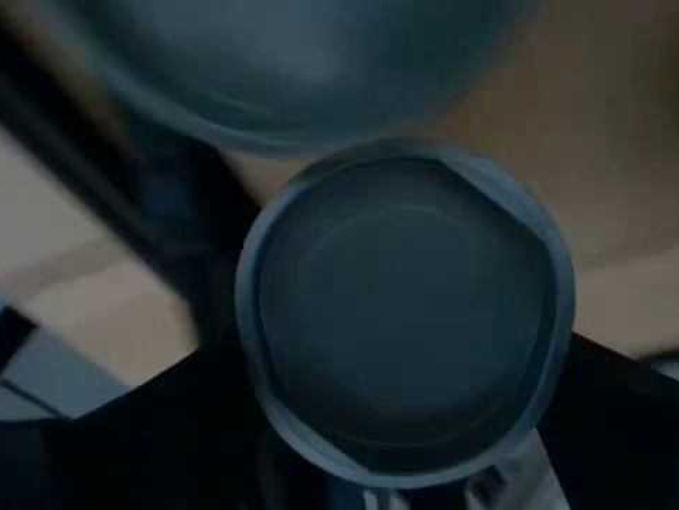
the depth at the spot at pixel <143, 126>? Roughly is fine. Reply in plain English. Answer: That's 15 cm.
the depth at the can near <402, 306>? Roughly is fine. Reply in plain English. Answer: Around 9 cm.
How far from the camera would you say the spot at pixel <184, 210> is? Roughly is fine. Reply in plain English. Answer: Its depth is about 14 cm.
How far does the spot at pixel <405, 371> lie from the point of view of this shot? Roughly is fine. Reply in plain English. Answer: Close to 9 cm.
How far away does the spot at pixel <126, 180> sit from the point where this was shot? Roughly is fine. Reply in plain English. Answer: It's roughly 20 cm from the lens.
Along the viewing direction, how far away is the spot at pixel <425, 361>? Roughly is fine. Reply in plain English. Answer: About 9 cm from the camera.
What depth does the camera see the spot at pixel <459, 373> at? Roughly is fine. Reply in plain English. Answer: I'd estimate 9 cm.
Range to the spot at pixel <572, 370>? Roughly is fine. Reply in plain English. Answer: It's about 8 cm away.
